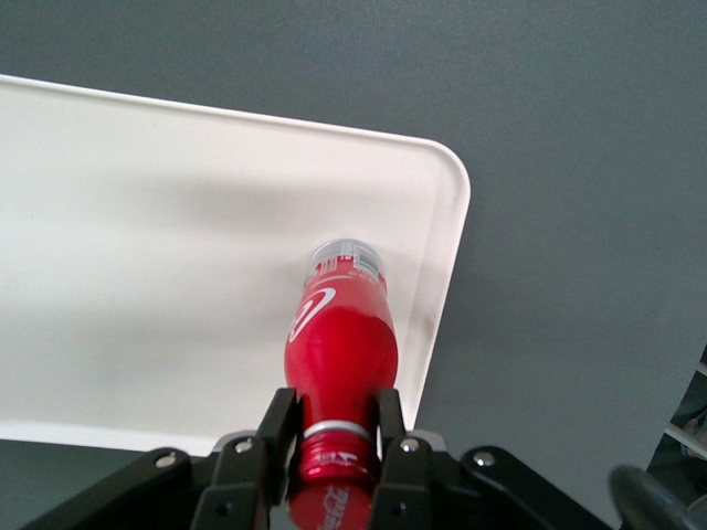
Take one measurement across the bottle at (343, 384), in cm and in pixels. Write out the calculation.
True size ≈ 4.2 cm
Endpoints: (288, 384), (392, 384)
Size in the image = 392 - 288 = 104 px
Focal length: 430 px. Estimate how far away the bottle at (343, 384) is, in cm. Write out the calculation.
Depth = focal length * true size / size in the image = 430 * 4.2 / 104 = 17.4 cm
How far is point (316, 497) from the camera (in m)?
0.127
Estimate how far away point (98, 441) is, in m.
0.339
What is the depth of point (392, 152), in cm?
26.5
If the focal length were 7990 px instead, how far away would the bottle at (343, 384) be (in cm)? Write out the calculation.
Depth = focal length * true size / size in the image = 7990 * 4.2 / 104 = 322.7 cm
